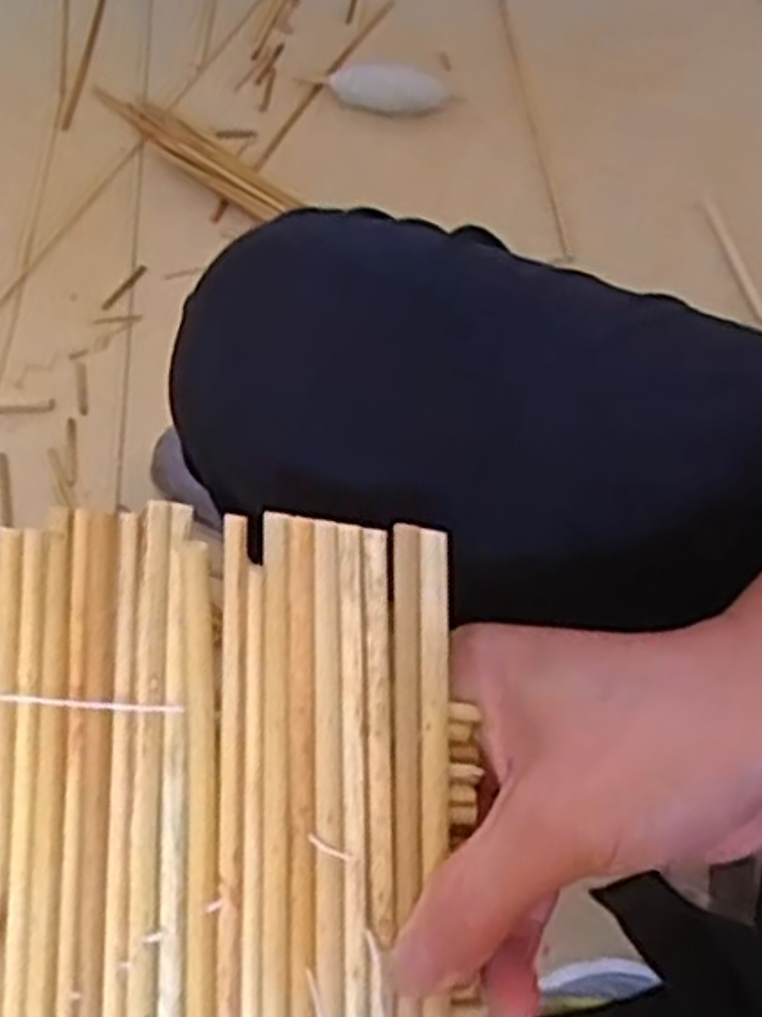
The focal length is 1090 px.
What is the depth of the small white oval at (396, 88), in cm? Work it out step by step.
Opposite edges: (324, 86), (453, 90)
Real span ≈ 9.8 cm
Span in pixels = √((453 − 324)² + (90 − 86)²) = 129 px
Distance from the camera = focal length × real span / span in pixels = 1090 × 9.8 / 129 = 82.8 cm
